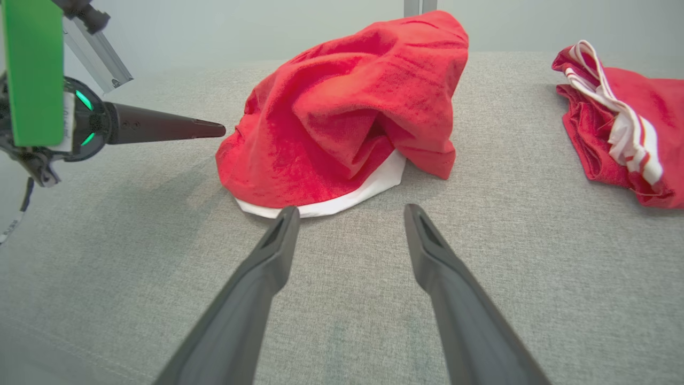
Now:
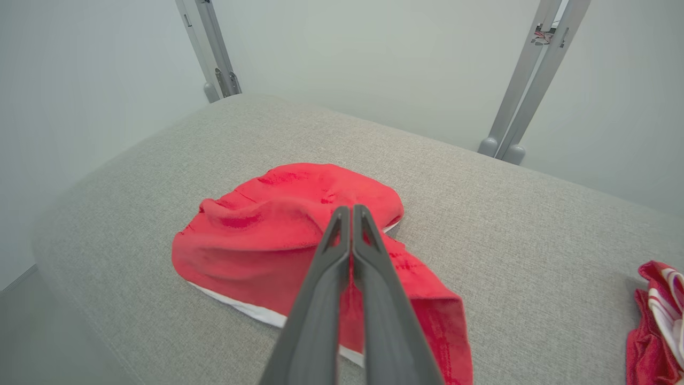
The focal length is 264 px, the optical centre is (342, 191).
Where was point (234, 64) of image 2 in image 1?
[132, 68]
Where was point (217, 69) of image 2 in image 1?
[113, 80]
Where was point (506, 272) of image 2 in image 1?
hidden
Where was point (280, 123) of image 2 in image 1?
[186, 79]
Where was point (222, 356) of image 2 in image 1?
[160, 277]
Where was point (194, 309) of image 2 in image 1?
[117, 249]
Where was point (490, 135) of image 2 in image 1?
hidden
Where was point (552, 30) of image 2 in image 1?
out of view
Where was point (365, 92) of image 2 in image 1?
[277, 53]
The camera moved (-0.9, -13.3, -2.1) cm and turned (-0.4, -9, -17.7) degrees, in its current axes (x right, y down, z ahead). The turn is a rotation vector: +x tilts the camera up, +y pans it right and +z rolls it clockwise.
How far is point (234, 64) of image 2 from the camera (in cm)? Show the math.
Match in image 1: (132, 68)
Lens distortion: too large to triangulate
Depth ≈ 102.2 cm
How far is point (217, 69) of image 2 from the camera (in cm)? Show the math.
Match in image 1: (113, 80)
Lens distortion: too large to triangulate
Depth ≈ 98.8 cm
